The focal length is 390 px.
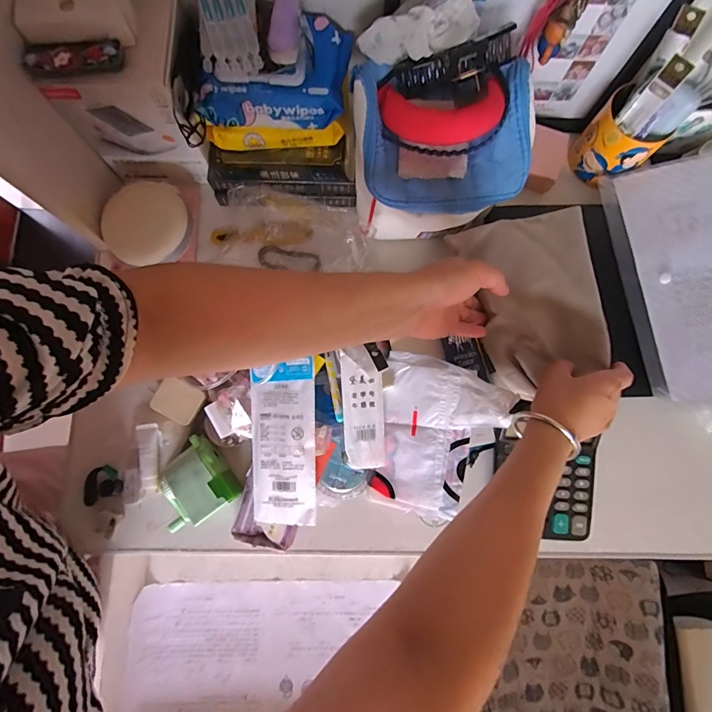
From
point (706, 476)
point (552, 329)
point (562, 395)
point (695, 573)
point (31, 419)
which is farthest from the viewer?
point (695, 573)

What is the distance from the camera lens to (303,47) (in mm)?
419

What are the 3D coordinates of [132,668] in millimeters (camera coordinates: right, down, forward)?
(-314, 439, 547)

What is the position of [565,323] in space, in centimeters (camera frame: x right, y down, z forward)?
(22.9, -3.6, 42.6)

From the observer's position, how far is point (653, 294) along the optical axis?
0.47 meters

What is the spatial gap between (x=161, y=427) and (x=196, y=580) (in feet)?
0.86

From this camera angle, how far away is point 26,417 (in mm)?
244

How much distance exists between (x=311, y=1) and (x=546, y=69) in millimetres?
289

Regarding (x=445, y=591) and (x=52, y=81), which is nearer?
(x=445, y=591)

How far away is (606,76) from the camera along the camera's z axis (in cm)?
49.2

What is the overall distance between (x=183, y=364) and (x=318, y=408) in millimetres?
219

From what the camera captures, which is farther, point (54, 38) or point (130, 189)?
point (130, 189)

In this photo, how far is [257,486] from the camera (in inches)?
17.60

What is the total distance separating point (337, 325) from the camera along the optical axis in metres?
0.31

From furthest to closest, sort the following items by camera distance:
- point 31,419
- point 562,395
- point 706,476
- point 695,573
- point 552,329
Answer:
point 695,573
point 706,476
point 552,329
point 562,395
point 31,419

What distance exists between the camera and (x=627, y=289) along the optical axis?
484 millimetres

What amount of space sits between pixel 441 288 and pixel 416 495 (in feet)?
0.81

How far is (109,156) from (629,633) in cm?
118.5

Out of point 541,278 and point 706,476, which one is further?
point 706,476

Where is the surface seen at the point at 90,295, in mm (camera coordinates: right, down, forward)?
(-152, -34, 223)

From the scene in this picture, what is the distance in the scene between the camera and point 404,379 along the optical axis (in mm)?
469

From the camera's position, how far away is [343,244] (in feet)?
1.64

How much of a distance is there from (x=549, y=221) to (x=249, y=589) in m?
0.65
